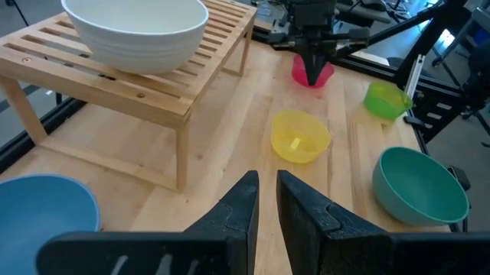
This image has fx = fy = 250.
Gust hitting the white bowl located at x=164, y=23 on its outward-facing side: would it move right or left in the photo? Right
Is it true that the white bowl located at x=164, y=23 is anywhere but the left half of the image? No
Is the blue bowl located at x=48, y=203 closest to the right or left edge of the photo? Left
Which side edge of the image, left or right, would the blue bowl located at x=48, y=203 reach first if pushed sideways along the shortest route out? Left
